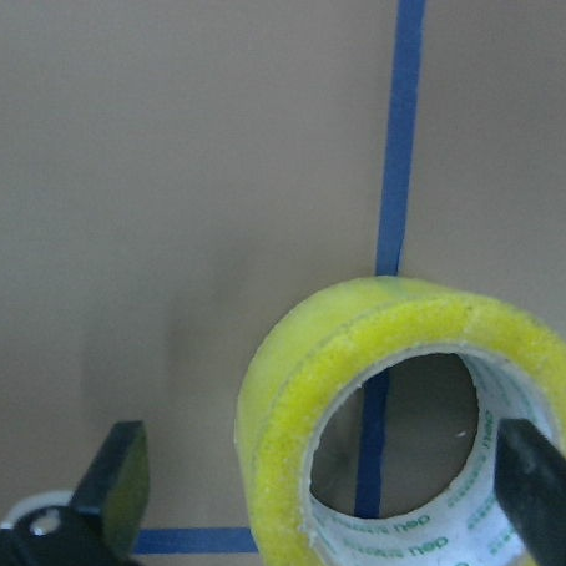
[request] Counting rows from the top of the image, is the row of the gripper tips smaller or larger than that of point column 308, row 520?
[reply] The row number is smaller for the gripper tips.
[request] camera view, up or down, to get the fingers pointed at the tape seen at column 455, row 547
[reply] To face the tape seen at column 455, row 547 head-on, the arm should shift in its camera frame down.
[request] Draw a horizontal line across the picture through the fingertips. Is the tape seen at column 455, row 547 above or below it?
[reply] In the picture, the tape seen at column 455, row 547 is below the fingertips.
